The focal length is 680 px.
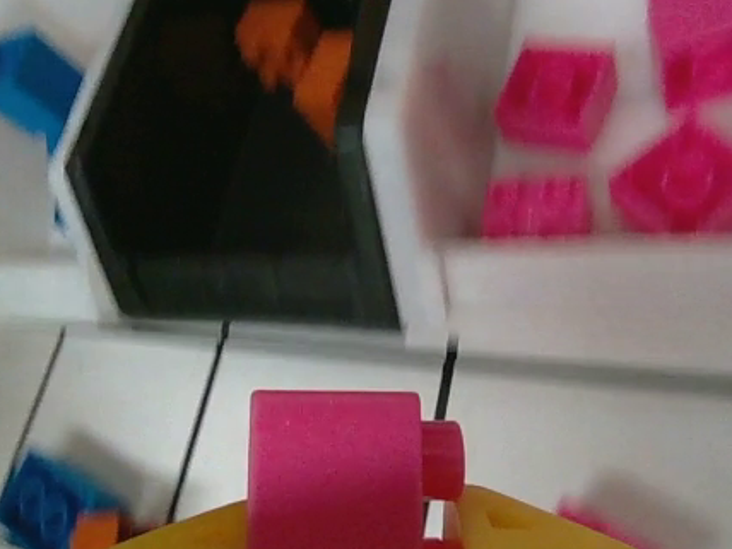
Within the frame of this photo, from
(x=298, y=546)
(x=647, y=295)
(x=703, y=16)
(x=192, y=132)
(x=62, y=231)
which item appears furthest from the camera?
(x=62, y=231)

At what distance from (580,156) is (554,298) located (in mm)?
77

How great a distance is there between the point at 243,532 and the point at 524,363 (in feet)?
0.51

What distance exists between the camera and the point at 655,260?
0.557 feet

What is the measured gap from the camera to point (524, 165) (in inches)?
9.72

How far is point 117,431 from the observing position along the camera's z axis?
0.926 feet

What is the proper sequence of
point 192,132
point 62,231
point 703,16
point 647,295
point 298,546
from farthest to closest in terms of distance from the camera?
point 62,231 > point 192,132 > point 703,16 > point 647,295 > point 298,546

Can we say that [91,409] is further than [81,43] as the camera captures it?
No

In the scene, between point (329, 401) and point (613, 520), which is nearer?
point (329, 401)

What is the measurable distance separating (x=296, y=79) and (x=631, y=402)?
199 mm

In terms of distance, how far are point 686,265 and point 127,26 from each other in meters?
0.22

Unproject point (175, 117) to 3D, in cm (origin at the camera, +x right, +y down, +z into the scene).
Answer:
(-7.9, -6.5, 27.6)

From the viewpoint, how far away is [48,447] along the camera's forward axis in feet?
0.97

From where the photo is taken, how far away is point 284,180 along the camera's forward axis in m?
0.30

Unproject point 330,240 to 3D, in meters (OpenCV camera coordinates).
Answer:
(-0.014, -0.014, 0.271)

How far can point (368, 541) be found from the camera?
0.07 m

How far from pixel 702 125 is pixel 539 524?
16.0 cm

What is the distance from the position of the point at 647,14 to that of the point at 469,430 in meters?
0.17

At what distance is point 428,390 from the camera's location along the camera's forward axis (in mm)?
230

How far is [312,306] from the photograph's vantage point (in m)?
0.22

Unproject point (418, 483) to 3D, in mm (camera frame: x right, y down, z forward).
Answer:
(6, 24, 77)

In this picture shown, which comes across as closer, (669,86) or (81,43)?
(669,86)

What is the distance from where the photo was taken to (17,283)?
11.40 inches
